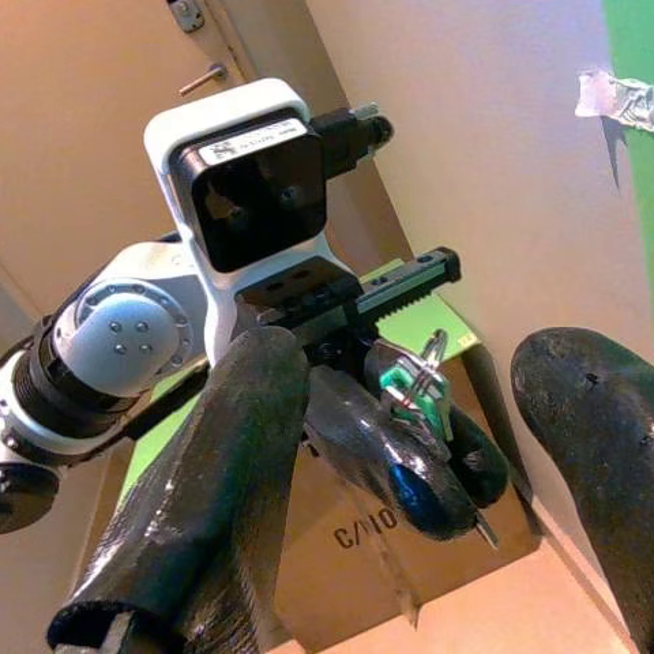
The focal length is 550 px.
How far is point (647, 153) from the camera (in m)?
0.290
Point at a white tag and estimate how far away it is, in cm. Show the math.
Position in the image: (237, 146)
Endpoints: (203, 157), (303, 124)
Apparent size = √((303 − 203)² + (157 − 124)²) = 105 px
Real size ≈ 3.0 cm
Depth = focal length × real size ÷ apparent size = 550 × 3.0 ÷ 105 = 15.7 cm
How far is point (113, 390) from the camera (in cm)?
26.1
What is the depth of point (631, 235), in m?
0.347
